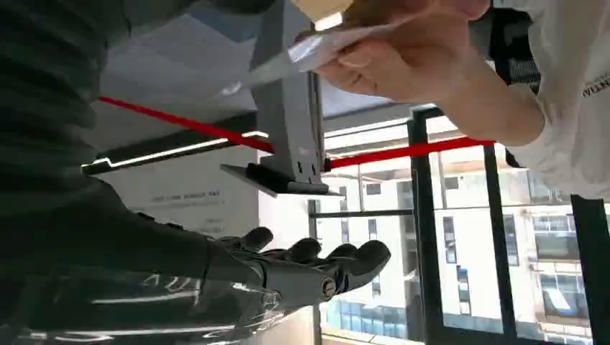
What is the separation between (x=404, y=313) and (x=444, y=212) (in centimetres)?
115.8

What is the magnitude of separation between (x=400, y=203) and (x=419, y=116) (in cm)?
95.3

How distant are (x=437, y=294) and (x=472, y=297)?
31.7 cm

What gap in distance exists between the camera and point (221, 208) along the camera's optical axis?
298.8cm

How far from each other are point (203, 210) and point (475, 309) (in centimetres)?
280.6

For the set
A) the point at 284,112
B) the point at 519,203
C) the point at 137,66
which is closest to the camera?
the point at 284,112

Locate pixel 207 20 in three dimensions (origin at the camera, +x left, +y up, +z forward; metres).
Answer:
(0.536, 0.847, 1.696)

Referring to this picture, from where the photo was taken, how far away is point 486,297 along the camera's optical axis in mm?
2927

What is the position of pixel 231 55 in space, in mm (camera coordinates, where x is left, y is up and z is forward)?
(496, 798, 2077)

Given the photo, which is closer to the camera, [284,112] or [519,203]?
[284,112]

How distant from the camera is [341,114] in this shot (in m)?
3.492

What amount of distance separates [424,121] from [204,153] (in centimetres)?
230.4

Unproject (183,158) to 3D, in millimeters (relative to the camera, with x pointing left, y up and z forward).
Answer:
(1287, 171, 3270)

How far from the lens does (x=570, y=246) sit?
108.06 inches

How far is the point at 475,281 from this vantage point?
117.25 inches

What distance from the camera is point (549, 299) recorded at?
274.1cm

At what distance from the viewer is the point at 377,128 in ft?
11.242

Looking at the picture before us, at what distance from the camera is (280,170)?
3.956ft

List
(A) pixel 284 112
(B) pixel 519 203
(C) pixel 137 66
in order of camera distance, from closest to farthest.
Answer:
1. (A) pixel 284 112
2. (C) pixel 137 66
3. (B) pixel 519 203

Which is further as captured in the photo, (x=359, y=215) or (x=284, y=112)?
(x=359, y=215)

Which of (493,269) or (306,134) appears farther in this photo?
(493,269)

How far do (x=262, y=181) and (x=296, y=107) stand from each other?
1.236 feet

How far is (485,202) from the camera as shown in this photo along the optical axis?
9.922 ft
